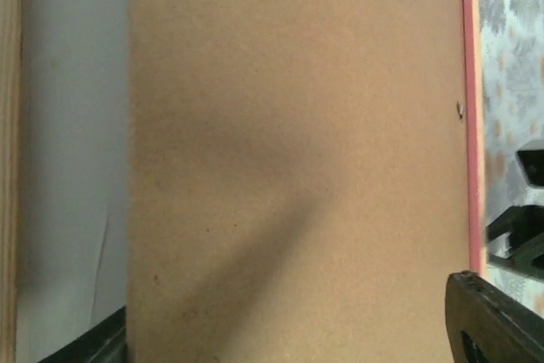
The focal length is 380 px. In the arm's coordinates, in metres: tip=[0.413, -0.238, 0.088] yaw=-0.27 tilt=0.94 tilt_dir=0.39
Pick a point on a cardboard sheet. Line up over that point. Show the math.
Cardboard sheet: at (298, 182)
Spot straight below the gripper: (210, 265)
Offset right in the image ≈ 0.048 m
Offset up in the image ≈ 0.029 m
Image right, in the arm's axes = (cos(yaw), sin(yaw)) = (cos(-0.27), sin(-0.27)) = (0.964, -0.267)
Image up, in the arm's axes = (-sin(yaw), cos(yaw)) = (0.267, 0.964)
Move = offset right · image right + offset up · image up = 0.048 · (0.964, -0.267) + 0.029 · (0.267, 0.964) = (0.054, 0.015) m
Goal = tip + move = (0.413, -0.238) + (0.054, 0.015) = (0.467, -0.223) m
Length of the move = √(0.054² + 0.015²) = 0.056 m
Lined up before moving (within 0.02 m)? 0.056 ≥ 0.02, so no
